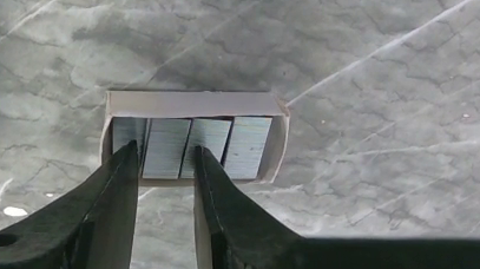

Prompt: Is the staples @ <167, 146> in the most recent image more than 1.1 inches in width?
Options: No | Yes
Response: No

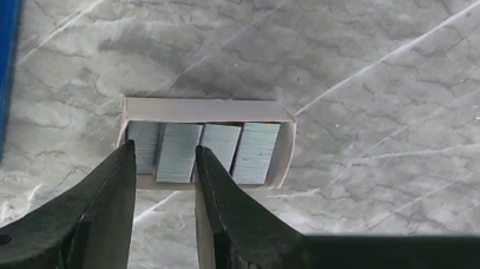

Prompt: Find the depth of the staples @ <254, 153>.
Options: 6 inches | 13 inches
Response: 6 inches

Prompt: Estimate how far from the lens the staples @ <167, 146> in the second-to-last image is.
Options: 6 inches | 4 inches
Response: 6 inches

